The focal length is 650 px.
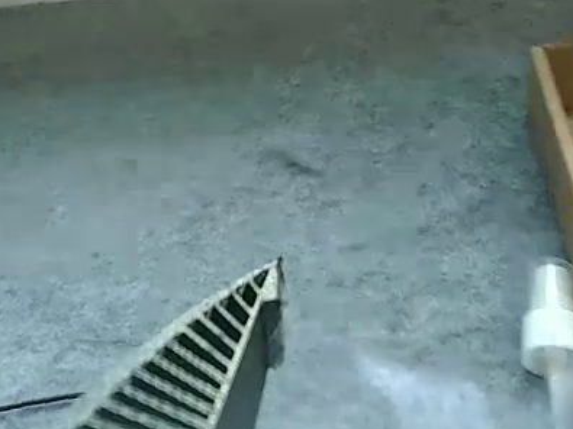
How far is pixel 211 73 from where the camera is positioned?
40.2 cm

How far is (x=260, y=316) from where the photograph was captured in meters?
0.12

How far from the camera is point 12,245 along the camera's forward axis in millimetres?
336

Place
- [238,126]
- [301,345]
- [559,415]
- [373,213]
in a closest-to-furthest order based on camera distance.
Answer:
1. [559,415]
2. [301,345]
3. [373,213]
4. [238,126]

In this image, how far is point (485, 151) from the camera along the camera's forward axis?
0.32 metres

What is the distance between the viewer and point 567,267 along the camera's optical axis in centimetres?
25.4

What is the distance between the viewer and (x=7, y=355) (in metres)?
0.29

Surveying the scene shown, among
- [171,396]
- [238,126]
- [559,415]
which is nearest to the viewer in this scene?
[171,396]

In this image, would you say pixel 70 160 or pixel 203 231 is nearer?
pixel 203 231

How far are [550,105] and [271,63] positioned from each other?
177mm

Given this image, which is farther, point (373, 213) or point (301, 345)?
point (373, 213)

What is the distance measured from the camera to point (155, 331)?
11.29 inches

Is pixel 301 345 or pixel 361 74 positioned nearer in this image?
pixel 301 345

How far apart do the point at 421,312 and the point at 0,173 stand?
250 millimetres

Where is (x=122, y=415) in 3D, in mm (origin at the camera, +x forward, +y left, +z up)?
(94, 23, -28)

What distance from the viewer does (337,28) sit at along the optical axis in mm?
411

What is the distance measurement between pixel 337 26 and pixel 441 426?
0.863ft

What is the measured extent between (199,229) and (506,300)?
0.477 feet

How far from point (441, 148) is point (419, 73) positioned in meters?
0.06

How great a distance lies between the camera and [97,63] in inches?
16.97

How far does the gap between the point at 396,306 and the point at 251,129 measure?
0.456 feet

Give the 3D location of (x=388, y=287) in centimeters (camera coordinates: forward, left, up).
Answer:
(28.0, -4.3, -3.1)

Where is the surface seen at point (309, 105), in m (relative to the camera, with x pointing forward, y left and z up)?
(0.367, -0.013, 0.062)
